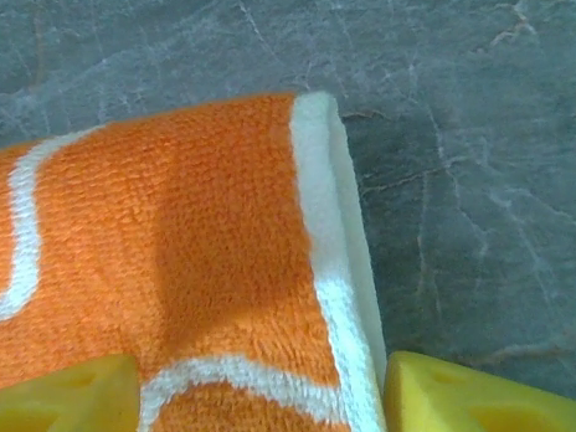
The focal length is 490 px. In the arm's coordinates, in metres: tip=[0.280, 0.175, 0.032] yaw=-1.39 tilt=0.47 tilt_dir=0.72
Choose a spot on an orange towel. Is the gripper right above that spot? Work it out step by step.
Orange towel: at (189, 240)
Going straight down, the gripper lands at: (261, 375)
Gap right in the picture ~ -0.012 m
Gap up in the picture ~ 0.027 m
Picture right, in the arm's axes = (cos(yaw), sin(yaw)) = (cos(-1.39), sin(-1.39)) = (0.180, -0.984)
Picture up, in the arm's axes = (-sin(yaw), cos(yaw)) = (0.984, 0.180)
Move = gap right * picture right + gap up * picture up = -0.012 * (0.180, -0.984) + 0.027 * (0.984, 0.180) = (0.024, 0.017) m
Goal = tip + move = (0.280, 0.175) + (0.024, 0.017) = (0.304, 0.192) m
Distance to move = sqrt(0.024**2 + 0.017**2) = 0.029 m
Lined up (within 0.02 m)? 0.029 >= 0.02, so no
